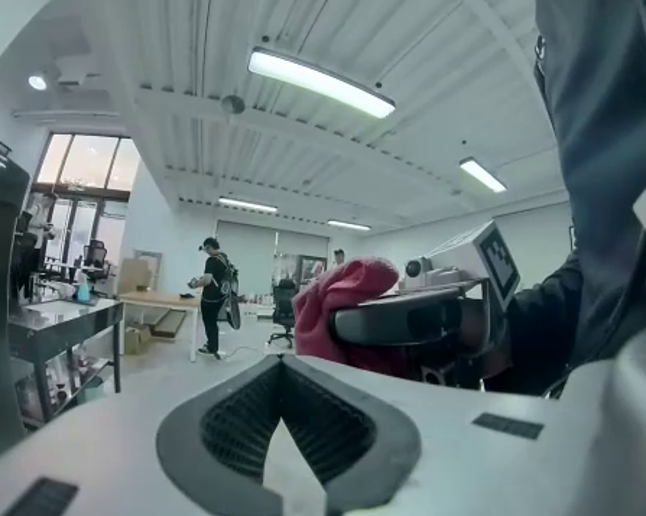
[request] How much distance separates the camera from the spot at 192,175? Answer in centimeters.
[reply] Depth: 338.2 cm.
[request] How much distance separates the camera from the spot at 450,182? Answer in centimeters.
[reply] Depth: 362.4 cm.
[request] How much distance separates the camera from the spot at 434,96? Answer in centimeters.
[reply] Depth: 177.7 cm.
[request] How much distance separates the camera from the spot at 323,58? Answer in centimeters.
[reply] Depth: 142.1 cm.
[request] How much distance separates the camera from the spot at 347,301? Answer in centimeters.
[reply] Depth: 14.4 cm.
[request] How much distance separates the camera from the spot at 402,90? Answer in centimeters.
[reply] Depth: 175.2 cm.
